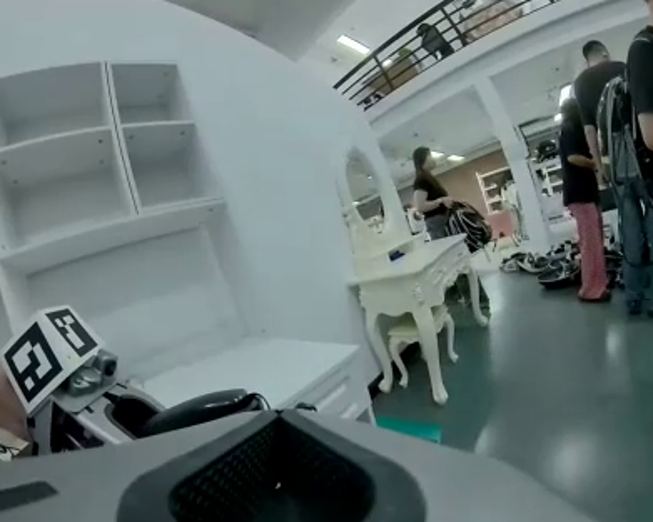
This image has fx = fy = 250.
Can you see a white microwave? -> No.
